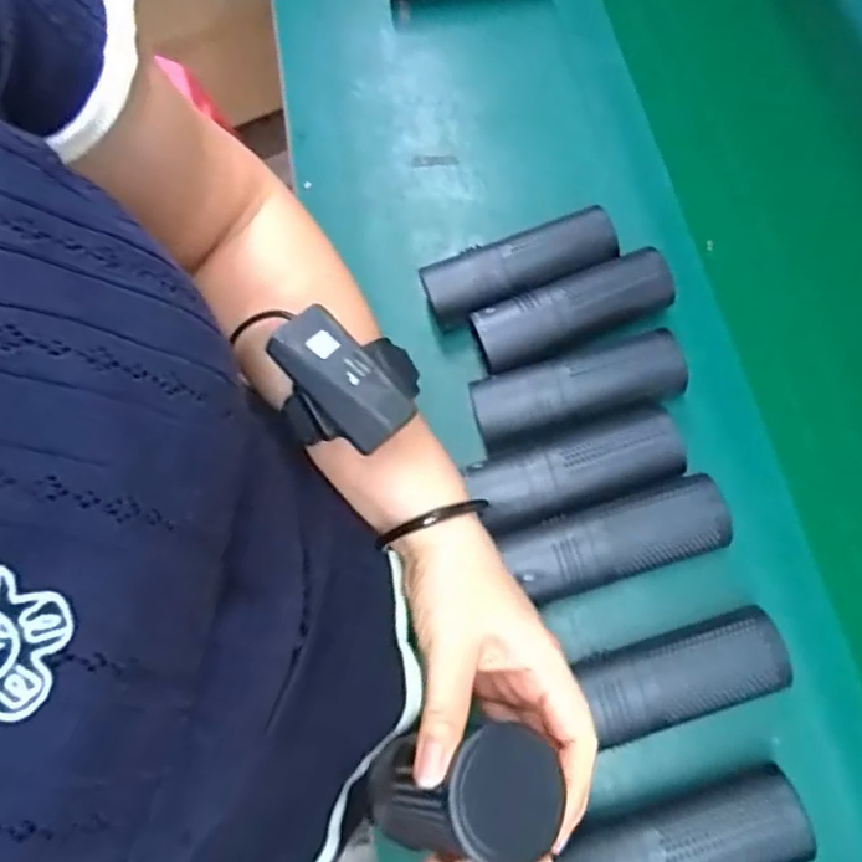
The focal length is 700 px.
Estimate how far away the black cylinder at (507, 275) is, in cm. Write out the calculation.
Opposite edges: (427, 303), (615, 229)
True size ≈ 17.0 cm
Size in the image = √((615 - 427)² + (303 - 229)²) = 202 px
Distance = focal length · true size / size in the image = 700 · 17.0 / 202 = 58.9 cm
